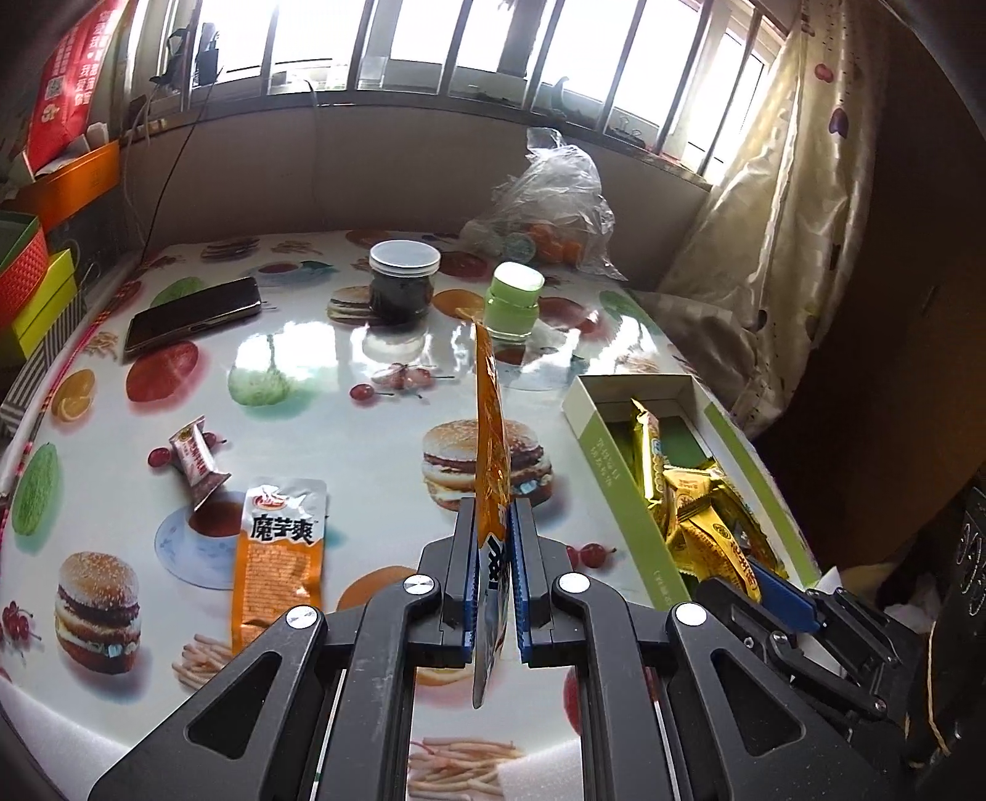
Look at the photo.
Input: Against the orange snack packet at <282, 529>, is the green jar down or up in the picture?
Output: up
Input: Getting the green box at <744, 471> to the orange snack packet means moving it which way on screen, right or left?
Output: left
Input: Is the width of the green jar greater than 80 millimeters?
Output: No
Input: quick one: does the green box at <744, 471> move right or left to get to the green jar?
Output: left
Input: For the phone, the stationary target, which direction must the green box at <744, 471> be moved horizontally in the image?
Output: left
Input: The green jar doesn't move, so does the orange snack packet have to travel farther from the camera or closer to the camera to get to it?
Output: farther
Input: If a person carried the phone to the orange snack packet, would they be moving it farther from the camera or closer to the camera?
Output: closer
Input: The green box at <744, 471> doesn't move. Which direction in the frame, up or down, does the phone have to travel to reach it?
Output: down
